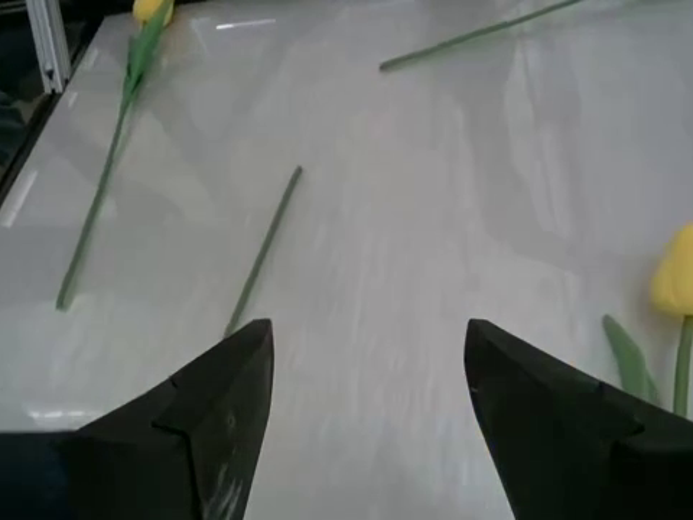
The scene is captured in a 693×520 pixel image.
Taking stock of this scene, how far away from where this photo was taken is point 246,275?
0.284 meters

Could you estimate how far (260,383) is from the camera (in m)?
0.089

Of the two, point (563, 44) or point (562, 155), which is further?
point (563, 44)

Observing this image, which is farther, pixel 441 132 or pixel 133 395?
pixel 441 132

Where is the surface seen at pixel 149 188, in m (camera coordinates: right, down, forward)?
(-0.146, -0.053, 0.338)

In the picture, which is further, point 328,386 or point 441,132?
point 441,132

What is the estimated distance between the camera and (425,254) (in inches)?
10.54

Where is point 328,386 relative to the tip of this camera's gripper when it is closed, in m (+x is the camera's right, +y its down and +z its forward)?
(-0.016, 0.046, 0.130)

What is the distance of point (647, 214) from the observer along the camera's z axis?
255 millimetres

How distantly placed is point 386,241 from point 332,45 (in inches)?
7.73

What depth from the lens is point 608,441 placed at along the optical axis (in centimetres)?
5.9

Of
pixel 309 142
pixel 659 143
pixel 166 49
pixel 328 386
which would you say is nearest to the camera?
pixel 328 386

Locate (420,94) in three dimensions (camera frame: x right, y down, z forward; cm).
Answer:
(5.2, -11.8, 33.3)

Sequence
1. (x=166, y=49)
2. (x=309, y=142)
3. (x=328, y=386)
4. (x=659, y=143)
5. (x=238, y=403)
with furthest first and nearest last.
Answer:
(x=166, y=49)
(x=309, y=142)
(x=659, y=143)
(x=328, y=386)
(x=238, y=403)

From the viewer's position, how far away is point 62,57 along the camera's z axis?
42.7 centimetres

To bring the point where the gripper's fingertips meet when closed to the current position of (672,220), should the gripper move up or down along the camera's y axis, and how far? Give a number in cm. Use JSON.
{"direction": "up", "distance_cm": 4.0}

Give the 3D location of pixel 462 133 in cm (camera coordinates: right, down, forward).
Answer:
(7.6, -8.3, 30.8)

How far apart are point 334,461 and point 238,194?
185 millimetres

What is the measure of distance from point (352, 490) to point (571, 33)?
0.332m

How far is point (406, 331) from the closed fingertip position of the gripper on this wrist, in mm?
141

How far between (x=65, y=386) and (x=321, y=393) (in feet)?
0.514

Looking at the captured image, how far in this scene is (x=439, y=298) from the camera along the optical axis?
25.3cm

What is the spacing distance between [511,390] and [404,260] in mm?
187

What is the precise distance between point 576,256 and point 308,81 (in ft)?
0.766

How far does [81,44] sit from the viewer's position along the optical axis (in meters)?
0.453

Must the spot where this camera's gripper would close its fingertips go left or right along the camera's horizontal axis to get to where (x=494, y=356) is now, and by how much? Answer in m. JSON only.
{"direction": "right", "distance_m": 0.021}

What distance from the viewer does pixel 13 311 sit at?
30.4 centimetres
